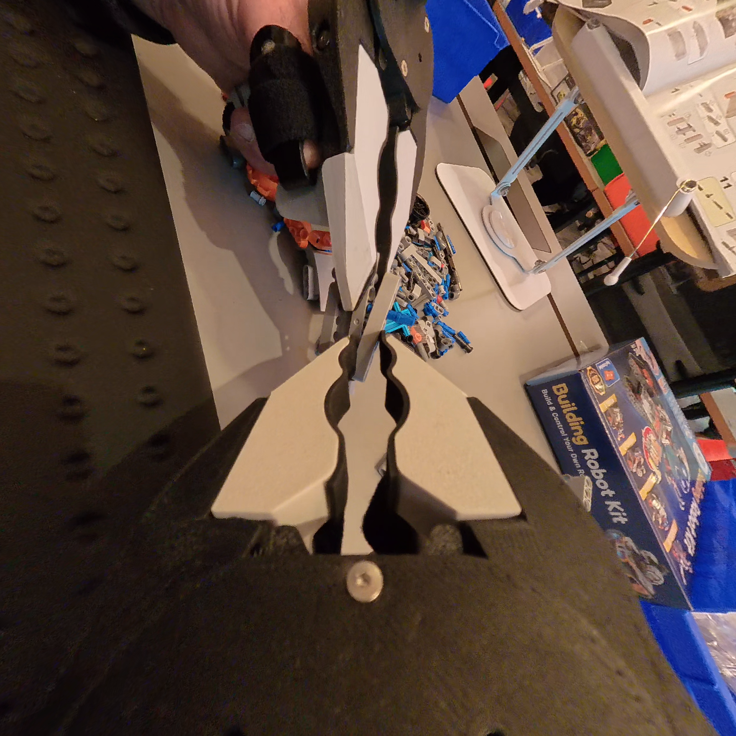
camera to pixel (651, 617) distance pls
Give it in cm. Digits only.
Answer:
29.2
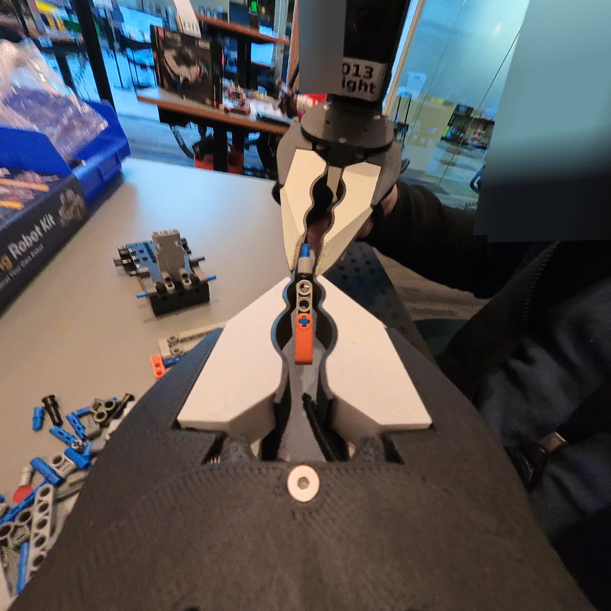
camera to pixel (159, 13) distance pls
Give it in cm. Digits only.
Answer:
447.1
